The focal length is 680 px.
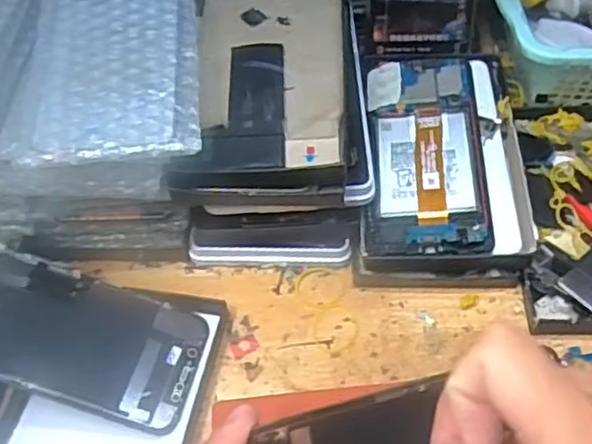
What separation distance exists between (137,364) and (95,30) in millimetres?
185

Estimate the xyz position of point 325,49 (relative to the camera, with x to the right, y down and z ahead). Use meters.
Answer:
(0.018, -0.106, 0.416)

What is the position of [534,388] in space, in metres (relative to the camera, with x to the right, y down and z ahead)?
(0.074, 0.051, 0.207)

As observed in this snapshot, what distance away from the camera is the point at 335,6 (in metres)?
0.432

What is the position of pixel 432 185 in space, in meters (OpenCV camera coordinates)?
(0.083, -0.022, 0.406)

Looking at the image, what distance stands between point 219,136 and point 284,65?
0.069 m

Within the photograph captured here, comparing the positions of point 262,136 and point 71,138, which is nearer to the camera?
point 71,138

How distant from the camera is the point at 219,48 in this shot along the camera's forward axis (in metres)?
0.425

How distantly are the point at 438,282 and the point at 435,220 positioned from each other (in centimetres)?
3.8

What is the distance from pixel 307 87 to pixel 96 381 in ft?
0.660

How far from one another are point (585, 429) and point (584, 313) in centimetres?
19.6

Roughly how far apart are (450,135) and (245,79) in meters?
0.133

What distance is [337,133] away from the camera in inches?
14.83

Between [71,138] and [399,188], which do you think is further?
[399,188]

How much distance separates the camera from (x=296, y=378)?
373 millimetres

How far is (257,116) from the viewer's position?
386mm

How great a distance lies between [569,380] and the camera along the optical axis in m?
0.211

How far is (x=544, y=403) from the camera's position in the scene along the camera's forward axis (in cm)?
20.5

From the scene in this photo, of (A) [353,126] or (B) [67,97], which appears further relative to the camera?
(A) [353,126]

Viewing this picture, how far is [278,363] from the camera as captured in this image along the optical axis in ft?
1.246

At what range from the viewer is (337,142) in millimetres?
374
